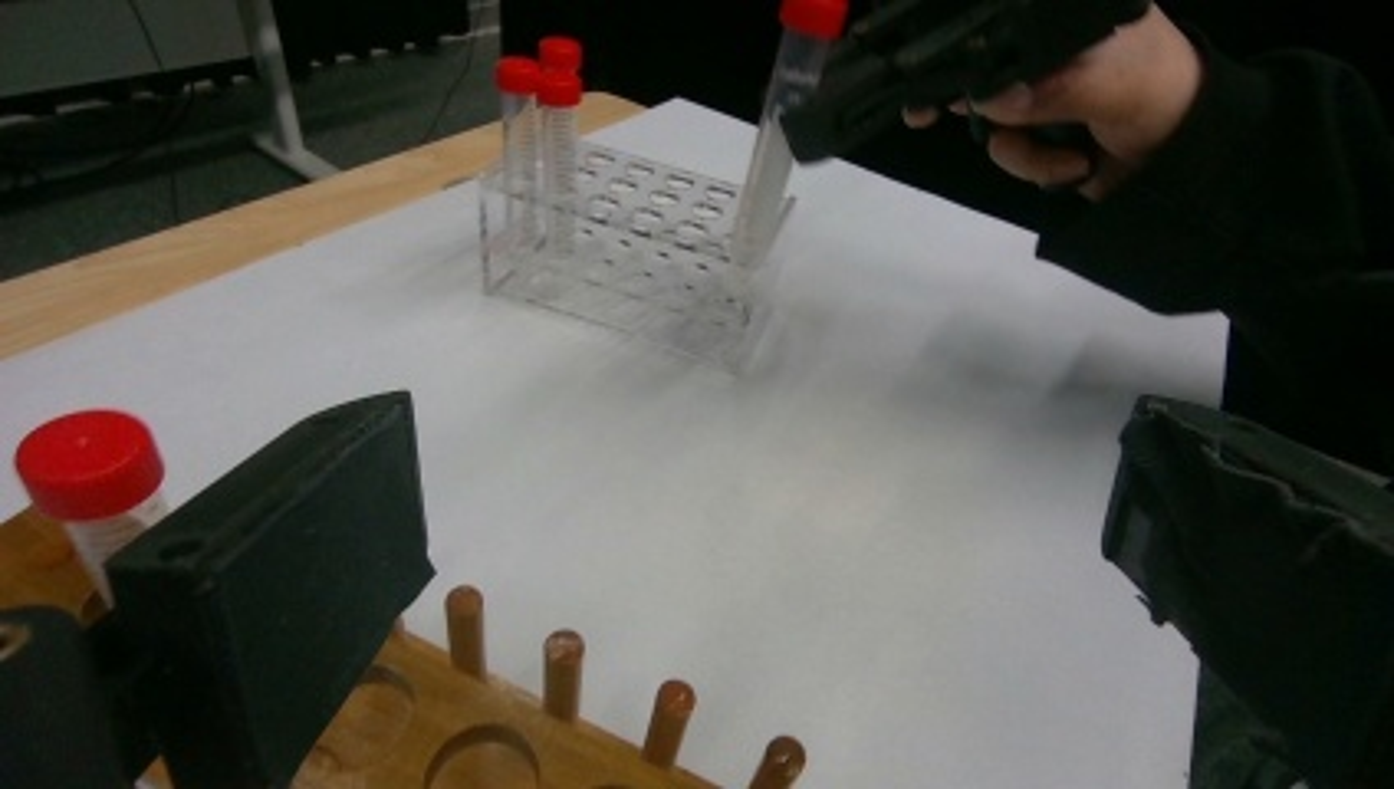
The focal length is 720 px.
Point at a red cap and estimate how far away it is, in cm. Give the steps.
Pixel: (90, 465)
Opposite edges: (90, 412), (90, 517)
Apparent size = 517 − 412 = 105 px
Physical size ≈ 2.1 cm
Depth = focal length × physical size ÷ apparent size = 720 × 2.1 ÷ 105 = 14.4 cm
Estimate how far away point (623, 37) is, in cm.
134.6
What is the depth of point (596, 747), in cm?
15.3
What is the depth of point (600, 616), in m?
0.270
